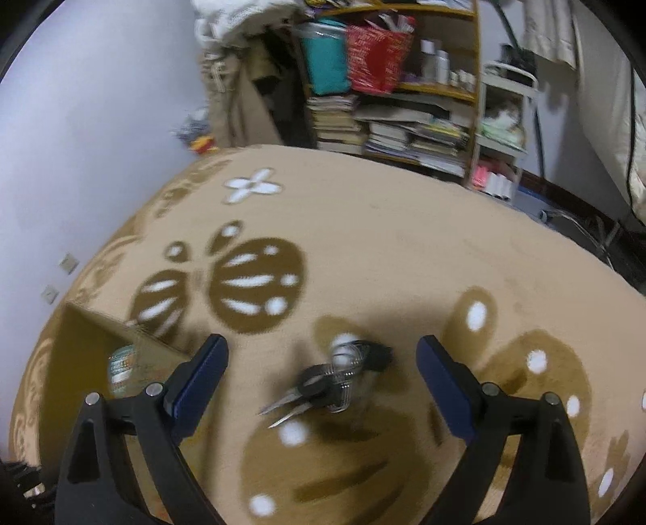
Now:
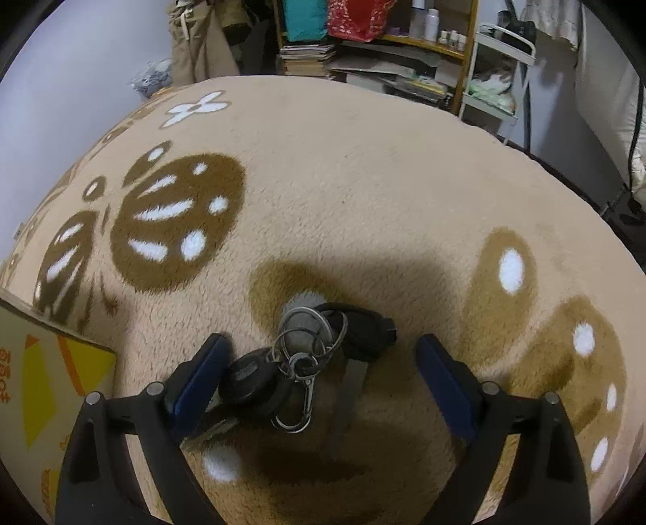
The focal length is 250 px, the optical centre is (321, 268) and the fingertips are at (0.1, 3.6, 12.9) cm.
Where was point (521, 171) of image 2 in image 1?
[505, 231]
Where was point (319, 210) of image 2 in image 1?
[354, 282]
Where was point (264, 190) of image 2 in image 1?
[319, 270]
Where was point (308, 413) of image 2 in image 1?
[346, 400]
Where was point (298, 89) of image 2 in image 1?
[334, 170]
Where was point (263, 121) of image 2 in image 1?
[312, 209]
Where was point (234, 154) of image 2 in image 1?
[296, 240]
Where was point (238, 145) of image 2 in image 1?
[297, 233]
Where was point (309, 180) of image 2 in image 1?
[348, 261]
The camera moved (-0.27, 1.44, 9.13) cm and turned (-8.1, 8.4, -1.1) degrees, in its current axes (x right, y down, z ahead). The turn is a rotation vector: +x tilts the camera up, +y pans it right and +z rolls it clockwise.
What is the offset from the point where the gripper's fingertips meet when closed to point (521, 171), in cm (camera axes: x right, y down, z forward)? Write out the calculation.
Same point in image 1: (505, 231)
Lens distortion: too large to triangulate
Depth by eye ≈ 16.1 cm
Right of the camera ≈ 18.5 cm
Down from the camera ≈ -9.0 cm
Offset = (right, down, depth) − fingertips = (18.5, -9.0, 16.1) − (0.1, 3.6, 12.9) = (18.4, -12.6, 3.2) cm
Would the fingertips close on that exact spot? no
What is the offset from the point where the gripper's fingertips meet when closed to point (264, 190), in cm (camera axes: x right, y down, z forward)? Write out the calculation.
Same point in image 1: (319, 270)
Lens distortion: too large to triangulate
Depth by eye ≈ 14.3 cm
Right of the camera ≈ -3.4 cm
Down from the camera ≈ -4.7 cm
Offset = (right, down, depth) − fingertips = (-3.4, -4.7, 14.3) − (0.1, 3.6, 12.9) = (-3.5, -8.3, 1.4) cm
Would the fingertips close on that exact spot? no
